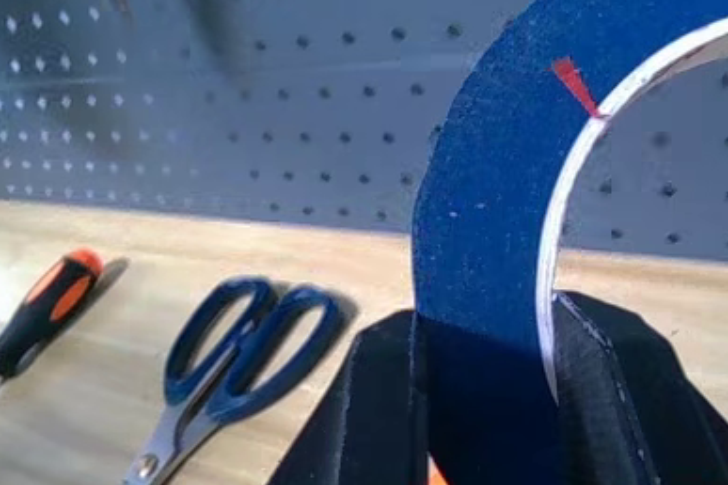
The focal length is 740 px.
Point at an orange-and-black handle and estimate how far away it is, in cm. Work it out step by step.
Location: (61, 292)
Edges: (25, 298), (60, 329)
Span in pixels = sqrt((60 - 25)**2 + (329 - 298)**2) = 47 px
Physical span ~ 2.7 cm
Distance from the camera = focal length * physical span / span in pixels = 740 * 2.7 / 47 = 42.5 cm
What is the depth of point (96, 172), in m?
0.48
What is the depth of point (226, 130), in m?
0.38
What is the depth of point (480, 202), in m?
0.10
